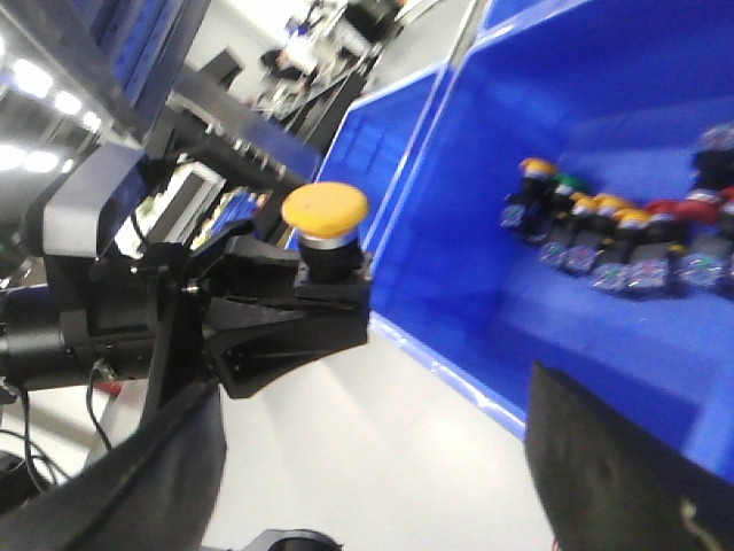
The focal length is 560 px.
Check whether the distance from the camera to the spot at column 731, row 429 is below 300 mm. Yes.
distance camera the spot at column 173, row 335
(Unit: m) 0.252
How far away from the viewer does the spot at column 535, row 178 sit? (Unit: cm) 58.7
